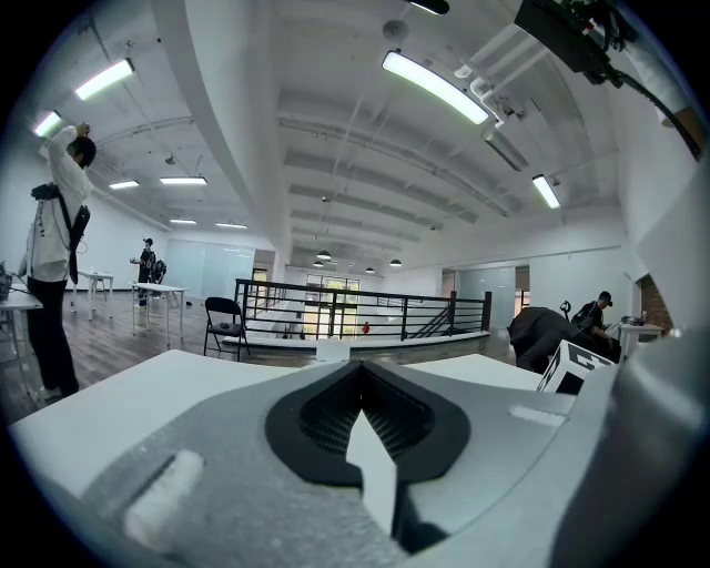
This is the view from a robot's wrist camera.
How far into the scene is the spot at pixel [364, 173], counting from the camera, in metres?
I'd estimate 3.299 m.

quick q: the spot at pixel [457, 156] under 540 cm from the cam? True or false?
True.

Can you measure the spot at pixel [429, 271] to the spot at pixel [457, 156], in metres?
That's roughly 3.777 m.

